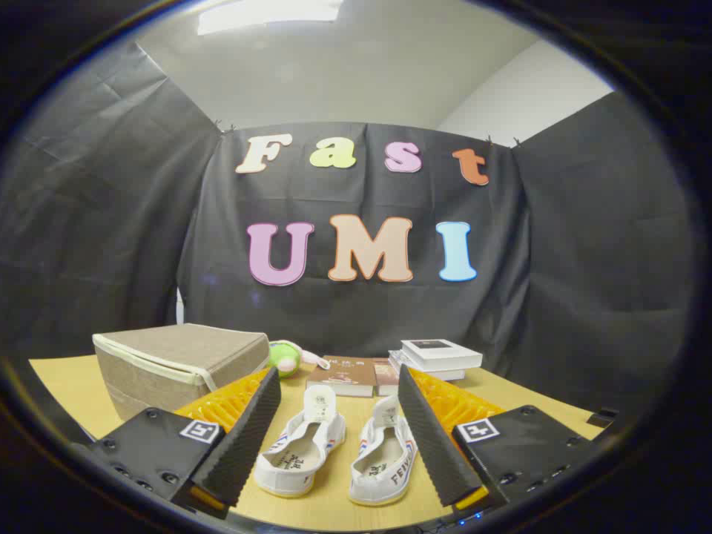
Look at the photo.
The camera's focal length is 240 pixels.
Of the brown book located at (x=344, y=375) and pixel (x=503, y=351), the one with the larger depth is pixel (x=503, y=351).
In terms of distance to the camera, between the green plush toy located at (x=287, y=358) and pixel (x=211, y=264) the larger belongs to pixel (x=211, y=264).
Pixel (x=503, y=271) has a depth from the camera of 1.038 m.
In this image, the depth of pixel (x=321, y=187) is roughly 1.095 m.
